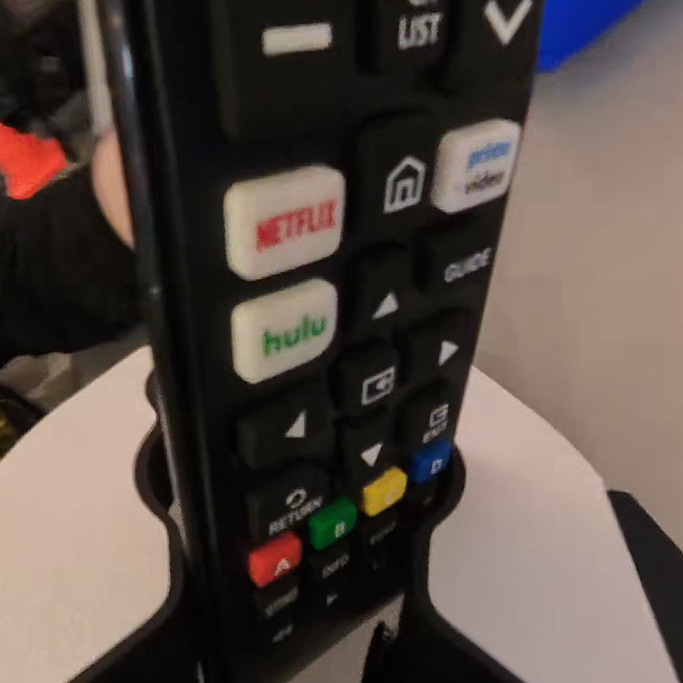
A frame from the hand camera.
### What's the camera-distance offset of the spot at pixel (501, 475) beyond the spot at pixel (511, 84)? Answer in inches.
Approx. 1.1 inches.

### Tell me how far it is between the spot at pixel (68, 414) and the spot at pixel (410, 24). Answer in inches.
Approx. 3.1 inches.

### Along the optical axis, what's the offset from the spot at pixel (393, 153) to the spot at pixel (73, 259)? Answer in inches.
Approx. 14.1 inches.

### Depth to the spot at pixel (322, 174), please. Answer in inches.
Approx. 2.2 inches.

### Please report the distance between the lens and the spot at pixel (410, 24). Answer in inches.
Approx. 2.1 inches.

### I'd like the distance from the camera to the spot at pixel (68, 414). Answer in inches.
Approx. 4.0 inches.

